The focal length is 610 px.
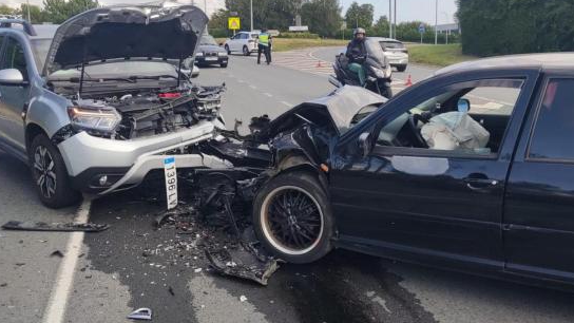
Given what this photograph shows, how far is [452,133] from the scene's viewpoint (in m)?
4.09

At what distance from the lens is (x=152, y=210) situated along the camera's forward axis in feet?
19.1

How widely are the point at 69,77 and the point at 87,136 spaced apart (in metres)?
1.06

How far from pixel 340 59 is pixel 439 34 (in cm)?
6578

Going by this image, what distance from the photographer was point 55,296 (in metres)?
4.10

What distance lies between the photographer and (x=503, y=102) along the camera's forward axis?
4193 millimetres

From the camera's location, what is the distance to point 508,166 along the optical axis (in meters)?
3.53

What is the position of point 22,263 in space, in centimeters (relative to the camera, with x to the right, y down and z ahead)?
(-202, 78, 468)

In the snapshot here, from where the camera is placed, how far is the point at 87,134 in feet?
17.8

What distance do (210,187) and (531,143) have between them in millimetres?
2965

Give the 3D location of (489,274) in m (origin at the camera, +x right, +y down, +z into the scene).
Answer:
(1.24, 0.69, 3.72)

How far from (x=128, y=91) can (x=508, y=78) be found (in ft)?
13.1

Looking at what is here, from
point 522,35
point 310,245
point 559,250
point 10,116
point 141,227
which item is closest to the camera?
point 559,250

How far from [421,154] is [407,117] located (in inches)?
20.6

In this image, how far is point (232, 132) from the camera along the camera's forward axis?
6.63 meters

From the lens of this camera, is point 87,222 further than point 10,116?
No

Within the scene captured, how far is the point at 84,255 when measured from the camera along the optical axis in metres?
4.79

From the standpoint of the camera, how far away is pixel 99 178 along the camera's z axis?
5.42 metres

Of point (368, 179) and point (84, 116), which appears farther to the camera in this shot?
point (84, 116)

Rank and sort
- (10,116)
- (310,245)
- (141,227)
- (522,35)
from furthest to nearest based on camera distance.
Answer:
(522,35)
(10,116)
(141,227)
(310,245)

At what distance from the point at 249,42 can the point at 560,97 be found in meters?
38.1

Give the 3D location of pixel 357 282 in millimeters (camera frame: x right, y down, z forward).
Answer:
(490, 843, 4250)
